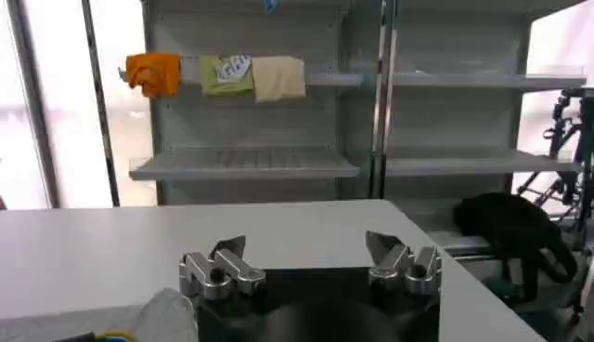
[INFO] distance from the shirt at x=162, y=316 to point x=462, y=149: 1.67 m.
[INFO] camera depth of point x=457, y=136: 1.66 m.
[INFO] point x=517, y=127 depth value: 1.67 m.
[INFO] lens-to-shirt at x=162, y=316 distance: 0.35 m.
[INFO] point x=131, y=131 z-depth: 1.68 m.
